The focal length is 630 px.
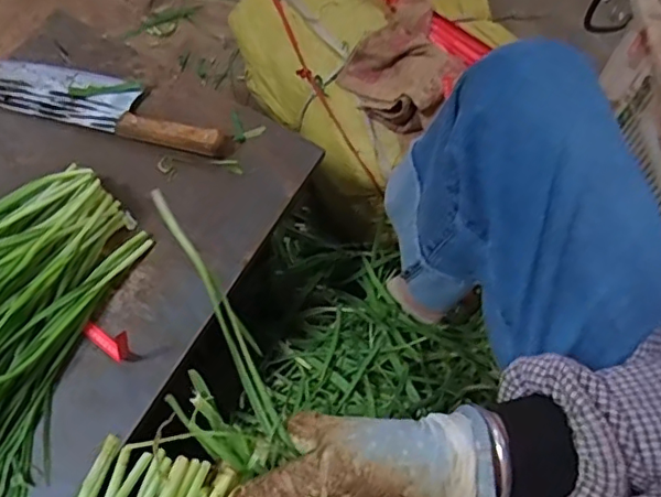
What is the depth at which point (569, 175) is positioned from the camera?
1.566ft

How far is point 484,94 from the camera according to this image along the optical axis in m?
0.509

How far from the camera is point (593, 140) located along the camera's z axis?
0.492 m

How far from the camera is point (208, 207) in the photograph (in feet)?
2.186

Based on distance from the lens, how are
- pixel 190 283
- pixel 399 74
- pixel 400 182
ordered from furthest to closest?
pixel 399 74 → pixel 400 182 → pixel 190 283

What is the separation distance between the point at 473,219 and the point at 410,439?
0.816 ft

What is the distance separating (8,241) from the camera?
553mm

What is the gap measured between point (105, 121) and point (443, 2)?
56.5 centimetres

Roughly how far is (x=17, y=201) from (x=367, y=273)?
440 millimetres

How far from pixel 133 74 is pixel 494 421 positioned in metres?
0.548

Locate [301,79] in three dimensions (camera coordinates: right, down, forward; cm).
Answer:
(-4.3, -24.4, 91.8)

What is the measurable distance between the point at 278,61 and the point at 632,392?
28.07 inches

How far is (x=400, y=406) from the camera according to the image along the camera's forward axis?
2.351 ft

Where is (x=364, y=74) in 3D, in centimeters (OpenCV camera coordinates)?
(4.7, -24.3, 88.9)

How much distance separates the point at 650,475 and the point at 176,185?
1.659ft

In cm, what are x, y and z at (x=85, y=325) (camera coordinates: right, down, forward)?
(-23.4, 7.4, 59.1)

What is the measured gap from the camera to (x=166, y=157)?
0.663 meters

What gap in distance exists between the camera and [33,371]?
0.553 m

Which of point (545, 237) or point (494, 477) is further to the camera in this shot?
point (545, 237)

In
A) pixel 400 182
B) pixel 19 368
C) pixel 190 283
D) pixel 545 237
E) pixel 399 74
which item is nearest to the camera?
pixel 545 237

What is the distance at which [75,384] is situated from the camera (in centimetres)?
57.3

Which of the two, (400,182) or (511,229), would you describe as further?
(400,182)

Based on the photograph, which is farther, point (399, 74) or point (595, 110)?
point (399, 74)
